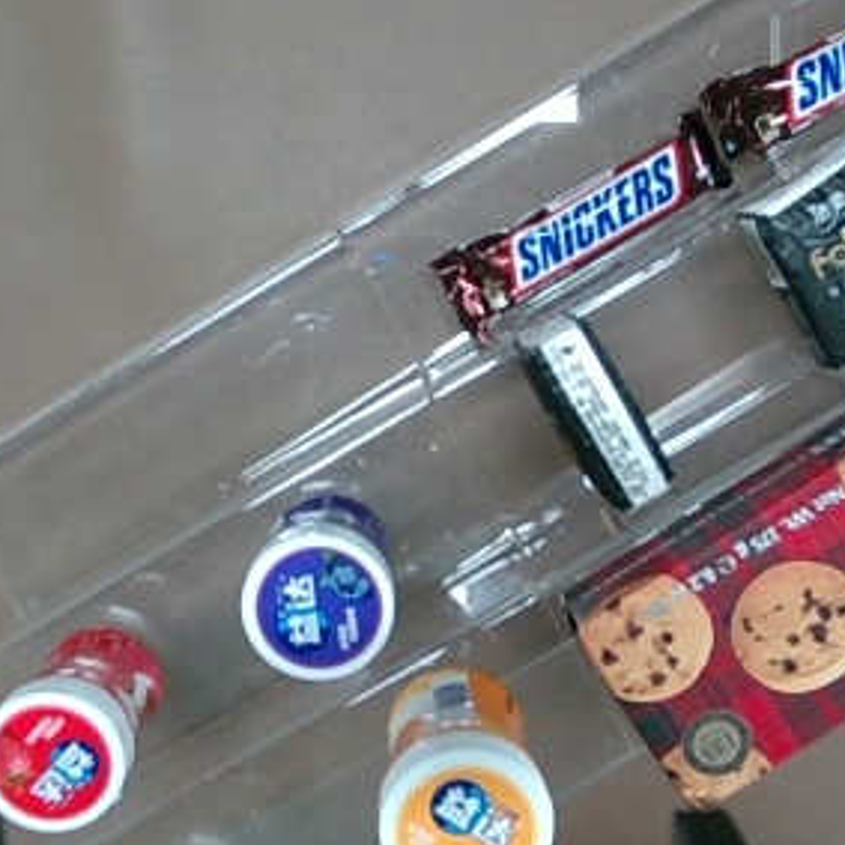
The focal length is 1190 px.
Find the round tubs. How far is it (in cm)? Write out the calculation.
Pixel: (320, 601)
Endpoints: (243, 591), (395, 591)
Size in the image = 395 − 243 = 152 px
Actual size ≈ 5.3 cm
Distance = focal length × actual size ÷ size in the image = 1190 × 5.3 ÷ 152 = 41.5 cm
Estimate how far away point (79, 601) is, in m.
0.56
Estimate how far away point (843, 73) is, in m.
0.46
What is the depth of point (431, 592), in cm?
56.7
